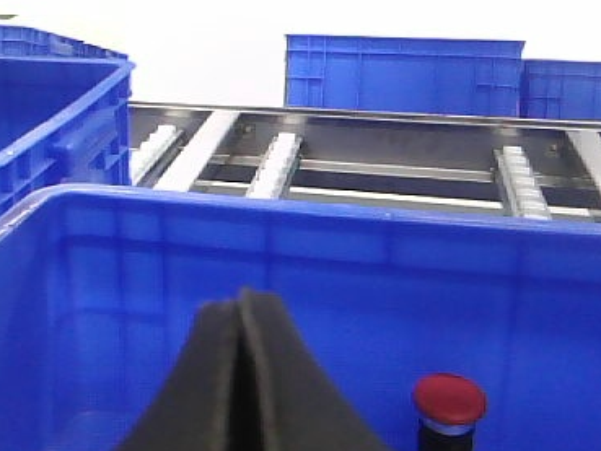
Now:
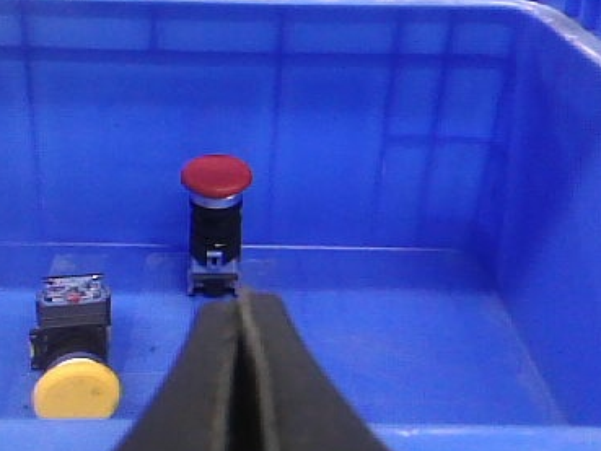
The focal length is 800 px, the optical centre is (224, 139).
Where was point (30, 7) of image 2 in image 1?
[275, 218]
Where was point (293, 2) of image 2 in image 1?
[534, 227]
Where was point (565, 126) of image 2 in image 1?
out of view
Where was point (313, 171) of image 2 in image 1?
[549, 395]
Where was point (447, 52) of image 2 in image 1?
out of view
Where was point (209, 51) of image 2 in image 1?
[443, 269]
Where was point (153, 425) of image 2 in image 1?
on the gripper
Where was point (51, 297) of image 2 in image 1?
out of view
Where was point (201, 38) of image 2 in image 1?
[436, 256]
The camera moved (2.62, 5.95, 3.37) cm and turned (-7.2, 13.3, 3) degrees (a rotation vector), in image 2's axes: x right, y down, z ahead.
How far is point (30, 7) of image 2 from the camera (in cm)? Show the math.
Same point in image 1: (275, 218)
Lens distortion: small
With the camera's turn undone = (275, 218) rotated by (7.2, -13.3, -3) degrees = (89, 119)
Parallax in y = 119 - 7 = 112 px
Pixels from centre = 119 - 139 = -20 px
Depth = (focal length · move down - pixels from centre · move ahead) / parallax = (800 · 5.95 - (-20) · 3.37) / 112 = (4760 - (-67.4)) / 112 = 4827.4 / 112 = 43.1 cm
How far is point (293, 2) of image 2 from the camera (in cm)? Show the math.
Same point in image 1: (534, 227)
Lens distortion: small
With the camera's turn undone = (534, 227) rotated by (7.2, -13.3, -3) degrees = (335, 113)
Parallax in y = 113 - 2 = 111 px
Pixels from centre = 113 - 139 = -26 px
Depth = (focal length · move down - pixels from centre · move ahead) / parallax = (800 · 5.95 - (-26) · 3.37) / 111 = (4760 - (-87.62)) / 111 = 4847.62 / 111 = 43.7 cm
